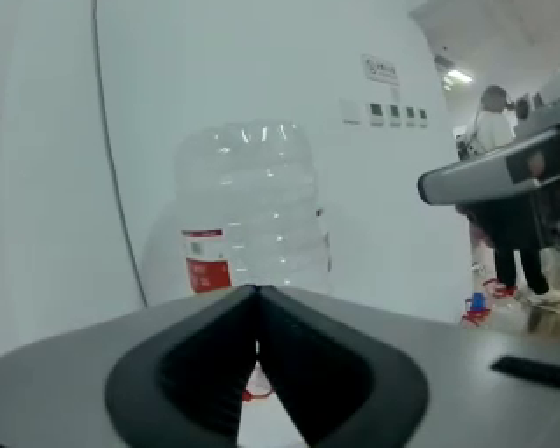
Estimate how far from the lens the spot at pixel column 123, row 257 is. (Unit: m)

0.503 meters or so.

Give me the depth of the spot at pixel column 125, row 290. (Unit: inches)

It's about 20.1 inches away.

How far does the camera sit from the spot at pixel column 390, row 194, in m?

Somewhere near 0.989 meters.

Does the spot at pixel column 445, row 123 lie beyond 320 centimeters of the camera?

no

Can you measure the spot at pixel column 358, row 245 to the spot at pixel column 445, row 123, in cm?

Just about 98.9 centimeters.

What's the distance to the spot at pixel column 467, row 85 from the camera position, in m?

4.424 meters.

